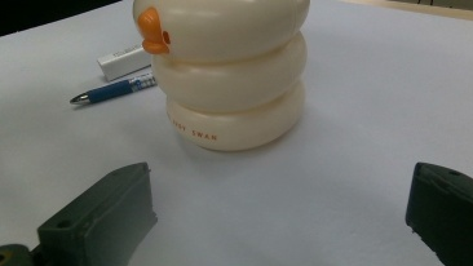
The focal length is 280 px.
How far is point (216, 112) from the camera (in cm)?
16.7
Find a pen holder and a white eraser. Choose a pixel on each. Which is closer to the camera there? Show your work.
Pen holder: pixel (229, 71), depth ≈ 14.9 cm
White eraser: pixel (124, 58), depth ≈ 28.1 cm
Compare the depths: 14.9 < 28.1
Closer to the camera: pen holder
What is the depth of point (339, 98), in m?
0.229
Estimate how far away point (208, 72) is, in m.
0.149
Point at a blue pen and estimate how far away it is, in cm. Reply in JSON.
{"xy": [111, 91], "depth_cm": 25.6}
